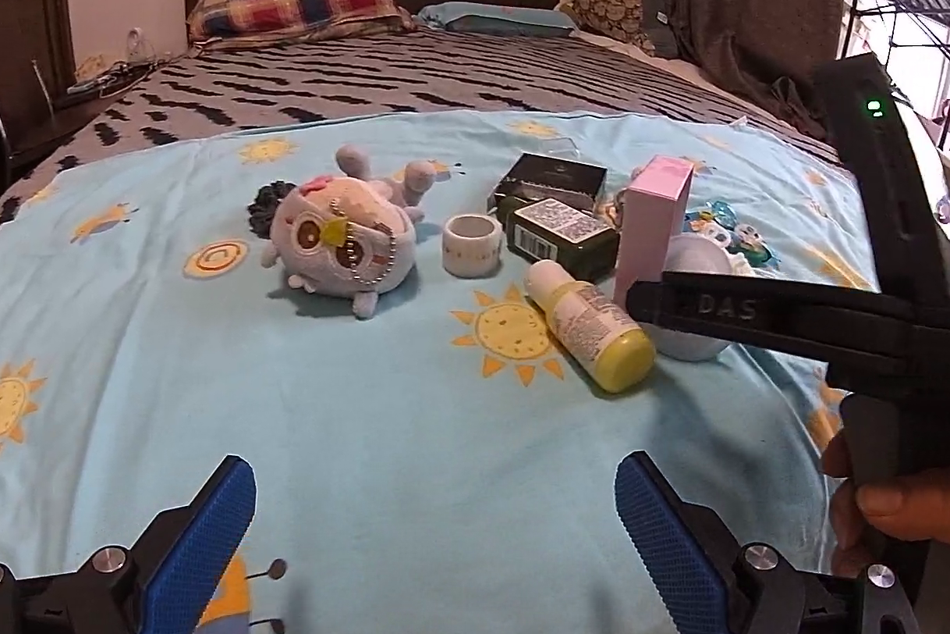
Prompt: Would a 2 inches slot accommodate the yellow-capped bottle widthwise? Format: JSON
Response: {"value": true}

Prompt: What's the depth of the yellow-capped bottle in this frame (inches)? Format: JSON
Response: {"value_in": 7.7}

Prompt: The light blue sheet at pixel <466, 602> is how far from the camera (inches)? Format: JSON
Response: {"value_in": 5.4}

